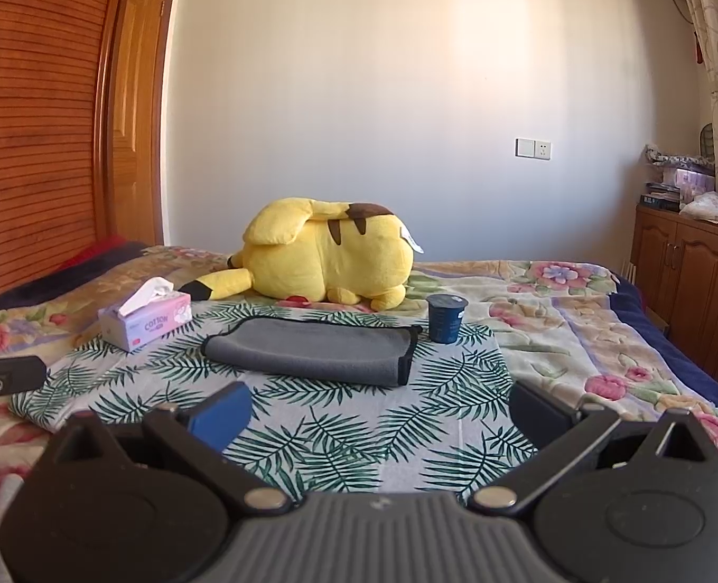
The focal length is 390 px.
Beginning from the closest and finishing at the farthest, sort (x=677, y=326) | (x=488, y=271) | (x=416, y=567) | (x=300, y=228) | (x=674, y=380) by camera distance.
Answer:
1. (x=416, y=567)
2. (x=674, y=380)
3. (x=300, y=228)
4. (x=488, y=271)
5. (x=677, y=326)

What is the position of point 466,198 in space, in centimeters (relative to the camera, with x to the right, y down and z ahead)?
(49.2, -43.2, 172.7)

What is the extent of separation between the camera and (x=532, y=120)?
1556 mm

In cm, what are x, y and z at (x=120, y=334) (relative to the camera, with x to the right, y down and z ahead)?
(-37.7, 6.7, 53.4)

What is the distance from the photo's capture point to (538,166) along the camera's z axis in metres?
1.614

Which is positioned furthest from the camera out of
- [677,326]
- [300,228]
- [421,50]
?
[421,50]

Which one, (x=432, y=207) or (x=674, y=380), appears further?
(x=432, y=207)

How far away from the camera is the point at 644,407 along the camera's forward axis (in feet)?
1.413

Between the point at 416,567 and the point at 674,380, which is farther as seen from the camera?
the point at 674,380

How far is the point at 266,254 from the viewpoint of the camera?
2.684ft

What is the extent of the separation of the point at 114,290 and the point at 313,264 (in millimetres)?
477

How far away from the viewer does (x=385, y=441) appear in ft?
1.268

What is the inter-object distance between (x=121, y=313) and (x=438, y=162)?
1.522 m

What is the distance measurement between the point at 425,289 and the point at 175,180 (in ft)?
5.530

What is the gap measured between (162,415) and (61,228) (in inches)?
42.41

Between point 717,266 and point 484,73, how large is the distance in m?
1.292

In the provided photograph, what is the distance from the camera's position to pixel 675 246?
1212 millimetres

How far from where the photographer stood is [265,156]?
6.025 ft

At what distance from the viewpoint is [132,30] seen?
1417mm

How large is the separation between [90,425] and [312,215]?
80.0cm

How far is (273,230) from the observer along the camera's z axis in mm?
802

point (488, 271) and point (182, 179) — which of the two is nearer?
point (488, 271)

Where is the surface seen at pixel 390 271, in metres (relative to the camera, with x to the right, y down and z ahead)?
(0.066, -0.042, 0.811)
